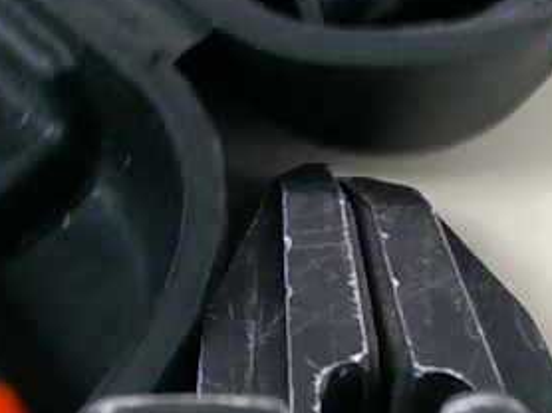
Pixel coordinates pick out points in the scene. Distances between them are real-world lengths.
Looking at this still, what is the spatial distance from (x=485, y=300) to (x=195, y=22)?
0.04 meters

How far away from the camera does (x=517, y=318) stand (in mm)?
68

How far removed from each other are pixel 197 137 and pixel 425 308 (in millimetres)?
29

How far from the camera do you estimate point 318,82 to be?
8.8cm

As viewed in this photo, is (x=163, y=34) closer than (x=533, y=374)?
No

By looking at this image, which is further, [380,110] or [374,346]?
[380,110]

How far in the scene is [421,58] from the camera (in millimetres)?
81

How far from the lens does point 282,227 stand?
0.08 m

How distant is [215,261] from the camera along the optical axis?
0.241ft

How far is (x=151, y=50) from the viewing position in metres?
0.09

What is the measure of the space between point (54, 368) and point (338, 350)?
0.05 meters

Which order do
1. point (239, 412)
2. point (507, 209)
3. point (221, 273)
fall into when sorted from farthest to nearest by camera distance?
point (507, 209)
point (221, 273)
point (239, 412)

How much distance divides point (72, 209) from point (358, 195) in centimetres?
3.8

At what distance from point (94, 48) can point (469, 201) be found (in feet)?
0.17

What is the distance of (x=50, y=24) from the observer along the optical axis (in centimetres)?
9.3

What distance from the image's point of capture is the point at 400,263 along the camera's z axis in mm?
73

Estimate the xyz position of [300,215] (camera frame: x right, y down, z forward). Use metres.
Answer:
(0.003, 0.001, 0.081)

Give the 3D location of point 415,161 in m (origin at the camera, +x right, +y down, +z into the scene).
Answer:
(0.019, -0.006, 0.106)

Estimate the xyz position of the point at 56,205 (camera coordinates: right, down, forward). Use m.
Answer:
(-0.028, 0.000, 0.100)

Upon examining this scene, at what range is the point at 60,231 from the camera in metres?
0.10

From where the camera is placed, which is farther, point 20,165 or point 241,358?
point 20,165

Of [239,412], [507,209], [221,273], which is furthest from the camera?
[507,209]
